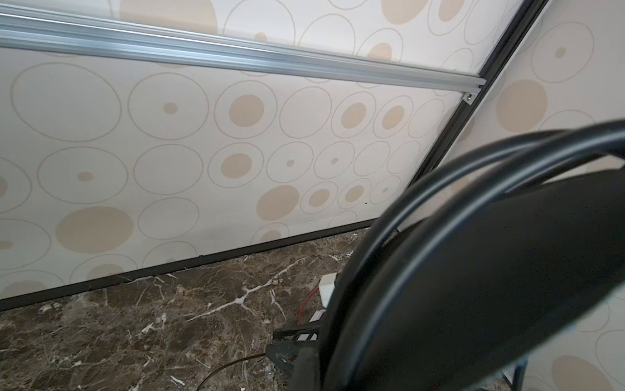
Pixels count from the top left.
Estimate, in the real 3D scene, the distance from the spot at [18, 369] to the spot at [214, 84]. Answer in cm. 47.2 cm
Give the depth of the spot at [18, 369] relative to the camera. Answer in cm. 45.6 cm
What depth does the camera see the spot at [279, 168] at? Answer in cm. 62.8 cm
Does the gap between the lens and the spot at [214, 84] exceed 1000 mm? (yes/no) No
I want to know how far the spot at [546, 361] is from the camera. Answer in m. 0.658 m
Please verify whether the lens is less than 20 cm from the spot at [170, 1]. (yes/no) No
